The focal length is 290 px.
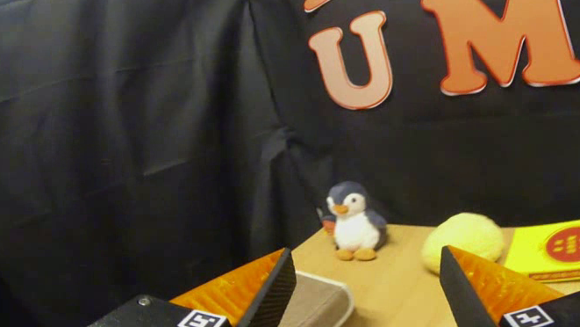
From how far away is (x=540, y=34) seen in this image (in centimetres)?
39.7

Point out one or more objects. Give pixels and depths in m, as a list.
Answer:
- wooden table [404,325]: 0.410 m

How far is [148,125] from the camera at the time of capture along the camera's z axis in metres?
0.951

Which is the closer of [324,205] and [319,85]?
[319,85]

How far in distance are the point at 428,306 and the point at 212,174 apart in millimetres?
881

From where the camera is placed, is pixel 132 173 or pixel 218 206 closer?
pixel 132 173

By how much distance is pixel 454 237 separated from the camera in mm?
474

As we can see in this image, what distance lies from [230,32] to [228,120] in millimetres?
470

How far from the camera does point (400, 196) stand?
0.894 meters

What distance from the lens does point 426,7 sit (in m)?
0.595

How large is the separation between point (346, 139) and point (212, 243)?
2.213 ft

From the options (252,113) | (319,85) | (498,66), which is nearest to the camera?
(498,66)

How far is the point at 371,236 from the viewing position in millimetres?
673

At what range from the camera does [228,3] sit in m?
1.184

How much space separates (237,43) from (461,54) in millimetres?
966

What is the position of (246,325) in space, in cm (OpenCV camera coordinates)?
(-2.1, 6.7, 8.9)

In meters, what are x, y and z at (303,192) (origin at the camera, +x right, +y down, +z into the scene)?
(0.052, 0.142, 1.216)

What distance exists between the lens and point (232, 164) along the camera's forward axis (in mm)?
1139
